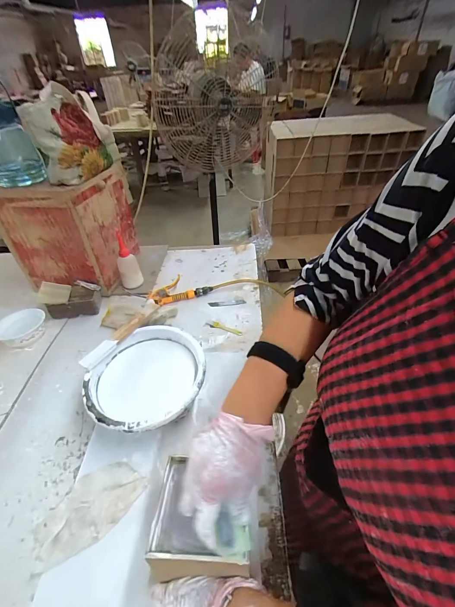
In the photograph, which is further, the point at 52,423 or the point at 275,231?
the point at 275,231

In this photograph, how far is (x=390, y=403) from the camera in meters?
0.204

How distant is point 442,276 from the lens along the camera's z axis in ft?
0.633

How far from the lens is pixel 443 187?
19.5 cm

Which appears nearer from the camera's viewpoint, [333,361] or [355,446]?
[355,446]

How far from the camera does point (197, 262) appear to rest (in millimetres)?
976

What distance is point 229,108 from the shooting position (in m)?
1.124

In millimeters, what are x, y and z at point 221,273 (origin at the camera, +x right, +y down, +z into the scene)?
(-20, -98, 915)

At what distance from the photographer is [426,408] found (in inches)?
7.27

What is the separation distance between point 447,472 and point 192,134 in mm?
1321

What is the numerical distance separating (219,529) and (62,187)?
29.27 inches

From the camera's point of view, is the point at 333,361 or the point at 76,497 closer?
the point at 333,361

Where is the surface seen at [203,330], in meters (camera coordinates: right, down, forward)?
(-0.061, 0.070, 0.722)

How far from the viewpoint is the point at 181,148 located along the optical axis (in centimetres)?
126.5

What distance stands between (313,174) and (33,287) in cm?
166.5

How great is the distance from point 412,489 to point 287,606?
0.690ft

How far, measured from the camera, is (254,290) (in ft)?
2.677

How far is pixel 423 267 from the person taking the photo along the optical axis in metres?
0.206

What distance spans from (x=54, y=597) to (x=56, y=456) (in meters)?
0.197

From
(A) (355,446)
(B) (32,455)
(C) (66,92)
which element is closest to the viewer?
(A) (355,446)

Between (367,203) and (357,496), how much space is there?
6.992 feet

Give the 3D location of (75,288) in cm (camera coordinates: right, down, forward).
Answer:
(-42.3, -4.3, 78.8)

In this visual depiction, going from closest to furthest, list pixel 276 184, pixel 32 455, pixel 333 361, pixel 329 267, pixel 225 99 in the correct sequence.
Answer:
1. pixel 333 361
2. pixel 329 267
3. pixel 32 455
4. pixel 225 99
5. pixel 276 184
